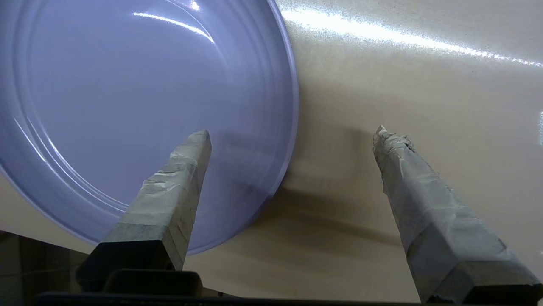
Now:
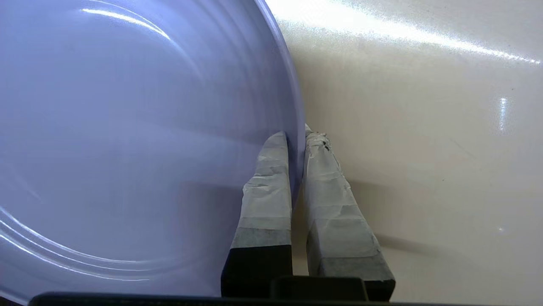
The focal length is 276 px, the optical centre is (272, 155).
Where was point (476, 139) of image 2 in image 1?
[440, 117]
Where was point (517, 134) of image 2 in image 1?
[476, 112]
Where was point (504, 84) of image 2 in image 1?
[460, 69]
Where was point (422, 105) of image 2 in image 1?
[391, 87]
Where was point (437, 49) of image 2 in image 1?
[400, 41]
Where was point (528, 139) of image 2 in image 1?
[486, 117]
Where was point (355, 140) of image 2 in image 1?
[336, 117]
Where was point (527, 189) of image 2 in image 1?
[490, 163]
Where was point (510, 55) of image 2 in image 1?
[461, 45]
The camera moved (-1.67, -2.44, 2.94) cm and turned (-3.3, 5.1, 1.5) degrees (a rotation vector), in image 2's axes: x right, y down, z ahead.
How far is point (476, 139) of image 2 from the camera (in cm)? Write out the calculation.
Match in image 1: (440, 117)
Lens distortion: small
Corrected for the turn = (440, 117) rotated by (3.3, -5.1, -1.5) degrees = (408, 99)
Parallax in x = 408 - 476 = -68 px
Pixels from centre = 408 - 272 = 136 px
Depth = (focal length × move right - pixels from centre × move ahead) / parallax = (276 × (-1.67) - 136 × 2.94) / (-68) = (-460.92 - 399.84) / (-68) = -860.76 / (-68) = 12.7 cm
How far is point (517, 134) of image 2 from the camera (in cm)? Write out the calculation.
Match in image 1: (476, 112)
Lens distortion: small
Corrected for the turn = (476, 112) rotated by (3.3, -5.1, -1.5) degrees = (441, 94)
Parallax in x = 441 - 517 = -76 px
Pixels from centre = 441 - 272 = 169 px
Depth = (focal length × move right - pixels from centre × move ahead) / parallax = (276 × (-1.67) - 169 × 2.94) / (-76) = (-460.92 - 496.86) / (-76) = -957.78 / (-76) = 12.6 cm
